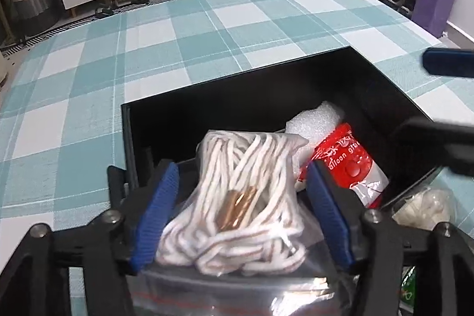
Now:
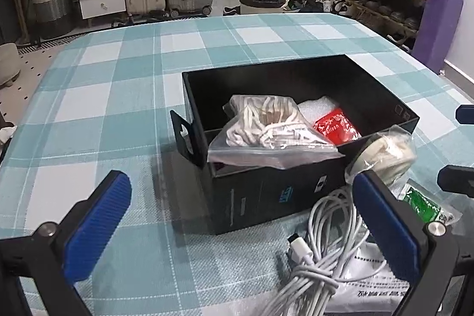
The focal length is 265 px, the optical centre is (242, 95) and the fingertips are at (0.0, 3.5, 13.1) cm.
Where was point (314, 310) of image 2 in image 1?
out of view
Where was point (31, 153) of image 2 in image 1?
out of view
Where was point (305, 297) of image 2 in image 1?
out of view
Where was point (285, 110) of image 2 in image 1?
[269, 176]
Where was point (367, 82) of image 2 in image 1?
[379, 81]
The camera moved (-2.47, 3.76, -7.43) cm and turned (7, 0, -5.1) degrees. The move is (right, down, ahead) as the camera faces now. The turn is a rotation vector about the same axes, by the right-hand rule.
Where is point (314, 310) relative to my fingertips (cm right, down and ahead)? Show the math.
In image 1: out of view, so can't triangulate
Depth by eye ≈ 11.8 cm
Right of the camera ≈ 4.4 cm
Down from the camera ≈ 13.2 cm
From the fingertips = (right, down, depth) - fingertips = (4.4, 13.2, 11.8) - (0.0, 3.5, 13.1) = (4.4, 9.7, -1.3) cm
Between the fingers? no
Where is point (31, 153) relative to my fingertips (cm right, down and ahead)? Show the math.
In image 1: out of view, so can't triangulate
Depth by eye ≈ 21.8 cm
Right of the camera ≈ -23.2 cm
Down from the camera ≈ 6.4 cm
From the fingertips = (right, down, depth) - fingertips = (-23.2, 6.4, 21.8) - (0.0, 3.5, 13.1) = (-23.2, 2.9, 8.7) cm
Between the fingers? no
